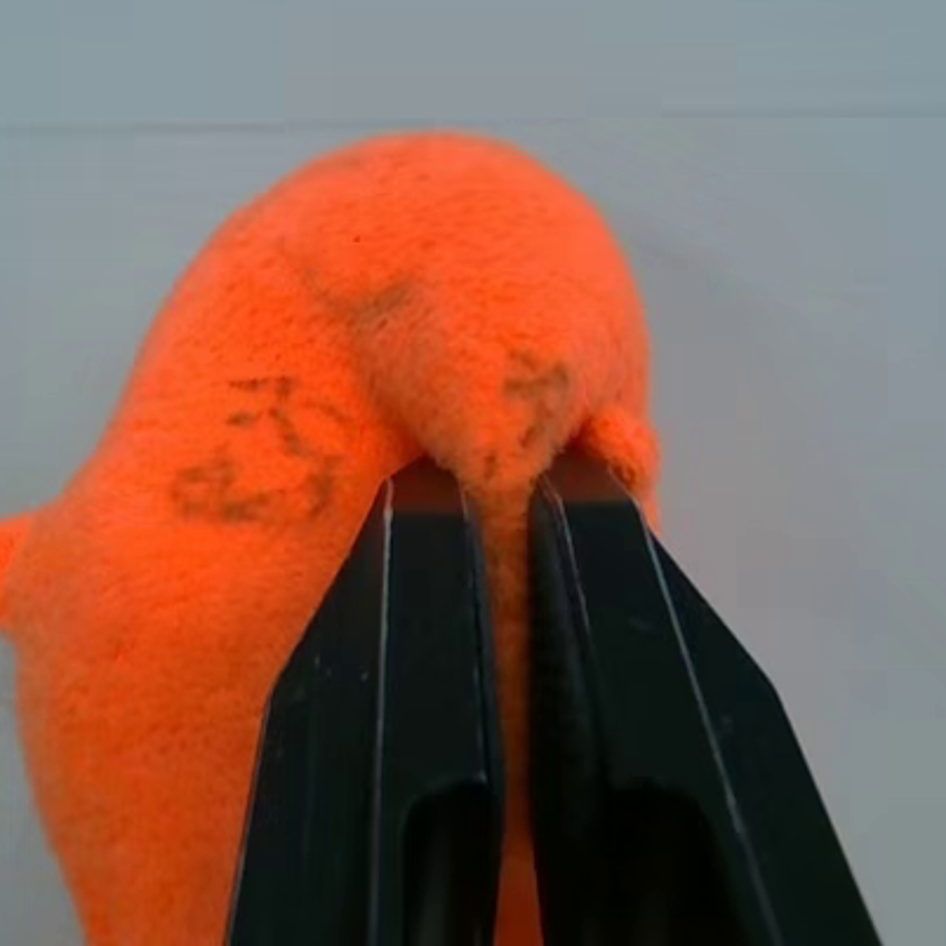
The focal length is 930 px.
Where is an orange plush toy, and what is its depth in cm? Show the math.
Pixel: (422, 297)
Opposite edges: (18, 683), (645, 349)
Span in pixels = sqrt((645 - 18)**2 + (683 - 349)**2) = 710 px
True span ~ 8.1 cm
Depth = focal length * true span / span in pixels = 930 * 8.1 / 710 = 10.6 cm
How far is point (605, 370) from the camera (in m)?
0.10
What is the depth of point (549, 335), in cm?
9.3
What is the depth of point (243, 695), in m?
0.10
